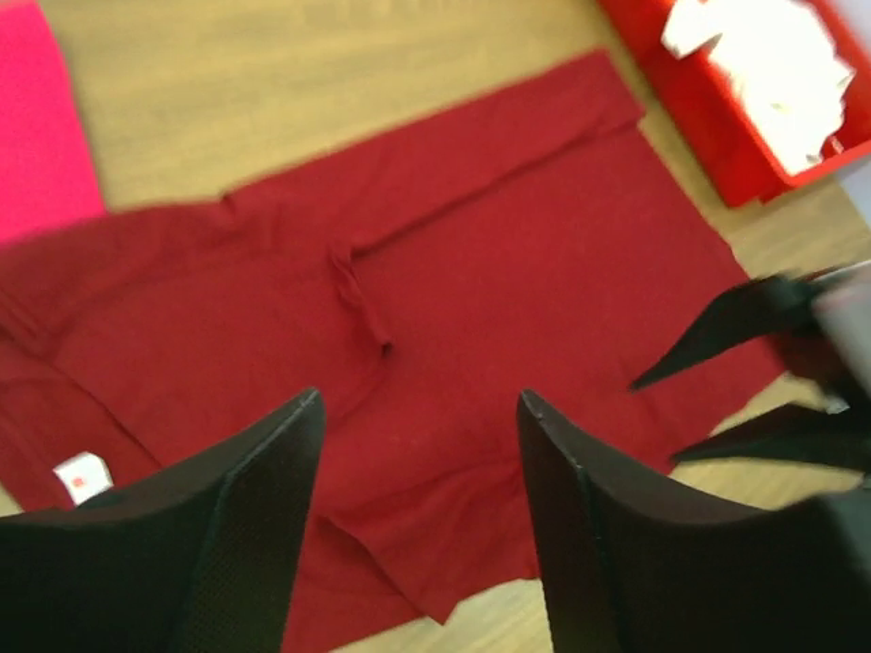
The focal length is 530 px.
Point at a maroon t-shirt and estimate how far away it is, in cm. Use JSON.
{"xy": [504, 245], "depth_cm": 48.0}
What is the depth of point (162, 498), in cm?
7.5
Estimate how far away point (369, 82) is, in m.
0.489
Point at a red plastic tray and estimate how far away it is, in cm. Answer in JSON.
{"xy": [690, 87], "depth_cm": 56.8}
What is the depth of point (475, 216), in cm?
47.9
